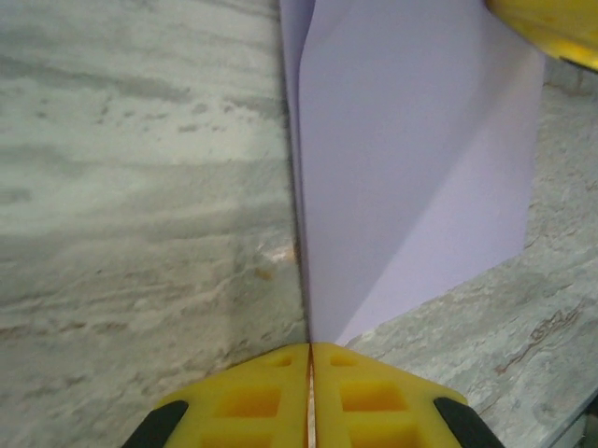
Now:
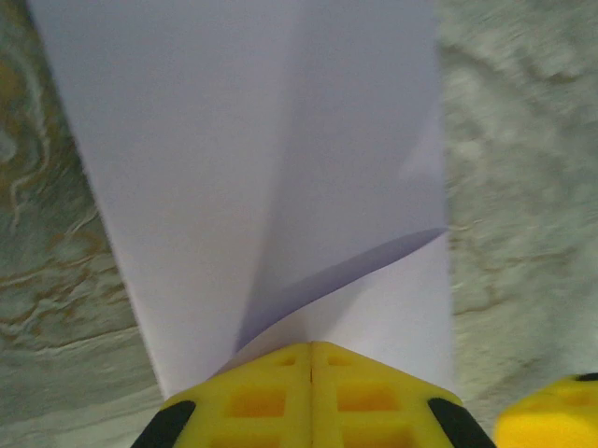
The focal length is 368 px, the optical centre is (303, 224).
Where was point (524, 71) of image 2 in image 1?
out of view
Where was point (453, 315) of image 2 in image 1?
[547, 83]
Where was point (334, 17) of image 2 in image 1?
out of view
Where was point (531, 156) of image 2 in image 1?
out of view
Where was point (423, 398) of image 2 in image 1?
on the gripper
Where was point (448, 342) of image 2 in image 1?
[538, 116]
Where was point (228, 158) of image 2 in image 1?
out of view
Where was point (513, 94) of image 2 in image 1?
out of view
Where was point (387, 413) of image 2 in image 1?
on the gripper
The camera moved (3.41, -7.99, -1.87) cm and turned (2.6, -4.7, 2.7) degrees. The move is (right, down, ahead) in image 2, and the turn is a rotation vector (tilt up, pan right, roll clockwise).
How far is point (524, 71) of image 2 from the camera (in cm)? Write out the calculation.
In image 1: out of view, so can't triangulate
Estimated depth ≈ 13.0 cm
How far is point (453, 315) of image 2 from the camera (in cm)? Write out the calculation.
In image 1: (547, 83)
Lens distortion: small
Corrected for the turn = (547, 83) rotated by (-2.6, 4.7, -2.7) degrees = (581, 82)
Disparity in y = 82 − 315 = -233 px
Pixels from centre = 82 − 224 = -142 px
Depth = (focal length × move down − pixels from centre × move ahead) ÷ disparity = (368 × (-7.99) − (-142) × (-1.87)) ÷ (-233) = (-2940.32 − 265.54) ÷ (-233) = -3205.86 ÷ (-233) = 13.8 cm
